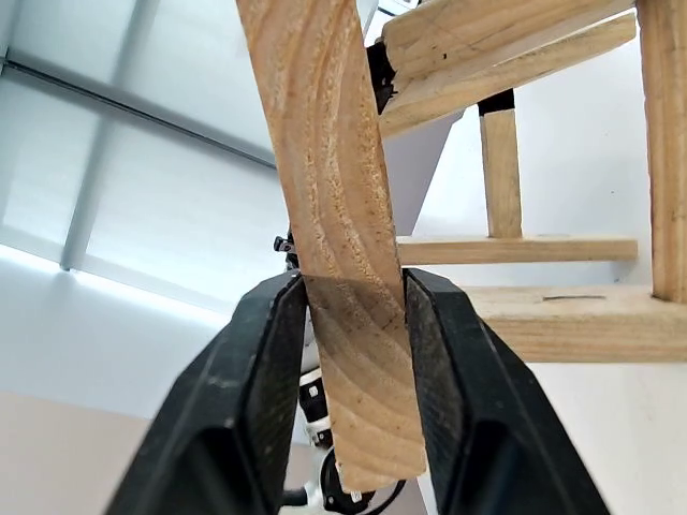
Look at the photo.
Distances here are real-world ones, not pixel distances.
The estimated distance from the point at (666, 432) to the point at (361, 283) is 10.6in.
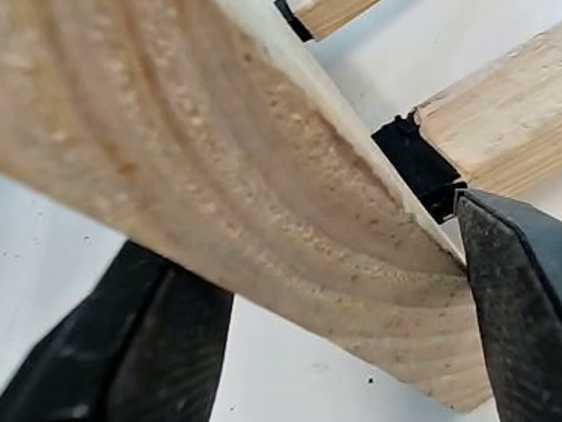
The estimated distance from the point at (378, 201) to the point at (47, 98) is 1.7in.
